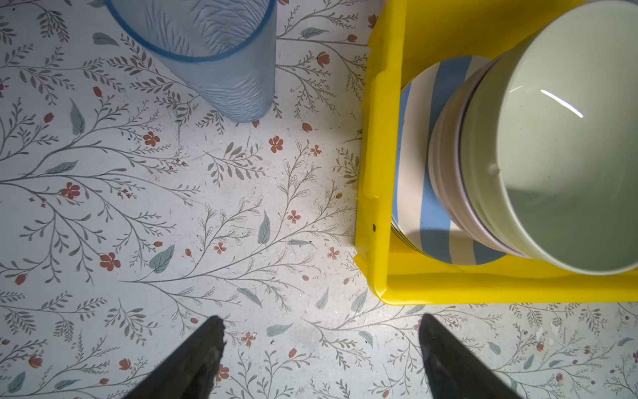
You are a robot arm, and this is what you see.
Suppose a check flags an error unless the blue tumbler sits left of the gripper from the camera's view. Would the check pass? yes
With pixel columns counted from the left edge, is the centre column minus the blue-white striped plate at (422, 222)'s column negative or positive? negative
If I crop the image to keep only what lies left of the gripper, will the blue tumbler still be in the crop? yes
